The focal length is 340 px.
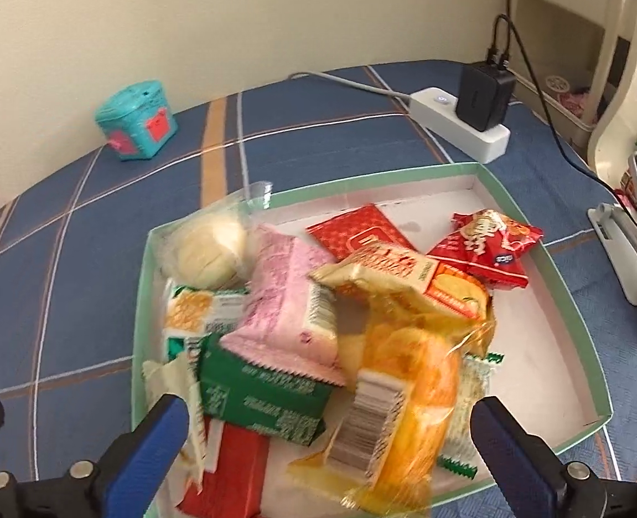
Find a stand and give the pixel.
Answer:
(619,256)

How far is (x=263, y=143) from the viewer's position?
0.357 m

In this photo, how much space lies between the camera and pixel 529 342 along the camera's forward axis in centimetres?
19.8

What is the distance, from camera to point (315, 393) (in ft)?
0.534

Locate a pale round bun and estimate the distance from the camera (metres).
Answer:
(210, 248), 0.217 metres

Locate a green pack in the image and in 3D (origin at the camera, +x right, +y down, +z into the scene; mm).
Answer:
(260, 395), at (-30, 69, 163)

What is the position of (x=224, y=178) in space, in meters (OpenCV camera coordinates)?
(-0.095, -0.083, 0.331)

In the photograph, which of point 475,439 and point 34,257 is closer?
point 475,439

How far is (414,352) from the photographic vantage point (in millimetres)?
130

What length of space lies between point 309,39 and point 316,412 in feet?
1.600

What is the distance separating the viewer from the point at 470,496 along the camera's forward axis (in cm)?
14.7

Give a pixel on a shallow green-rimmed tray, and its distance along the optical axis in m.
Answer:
(564, 290), 0.189 m

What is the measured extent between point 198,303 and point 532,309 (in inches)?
9.11

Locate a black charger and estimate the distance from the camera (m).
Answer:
(478,112), 0.288 m

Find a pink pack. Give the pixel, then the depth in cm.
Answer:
(290,317), 16.4 cm

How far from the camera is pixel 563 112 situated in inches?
14.80

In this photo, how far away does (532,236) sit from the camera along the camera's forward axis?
0.213m

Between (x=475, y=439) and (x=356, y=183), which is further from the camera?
(x=356, y=183)

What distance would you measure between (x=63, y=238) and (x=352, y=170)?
1.114ft

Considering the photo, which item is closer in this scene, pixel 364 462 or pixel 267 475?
pixel 364 462

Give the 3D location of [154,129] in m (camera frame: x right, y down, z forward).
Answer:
(-0.207, -0.169, 0.378)

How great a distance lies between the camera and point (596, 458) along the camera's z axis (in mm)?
139

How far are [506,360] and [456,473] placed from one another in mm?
82
